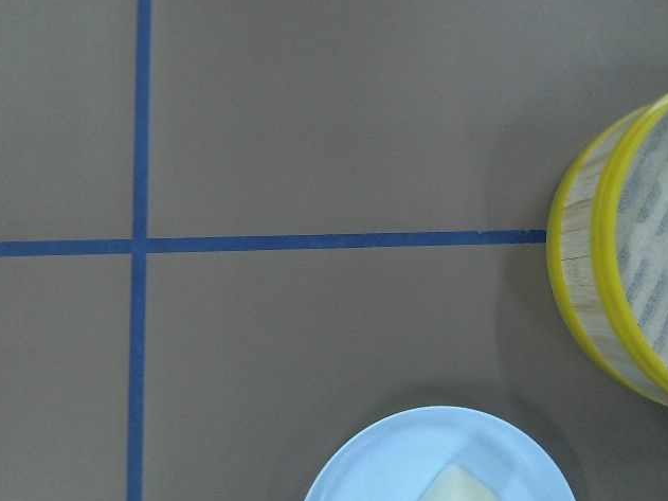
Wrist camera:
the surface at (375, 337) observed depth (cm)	33.6
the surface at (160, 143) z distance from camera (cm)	34.0
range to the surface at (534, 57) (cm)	35.9
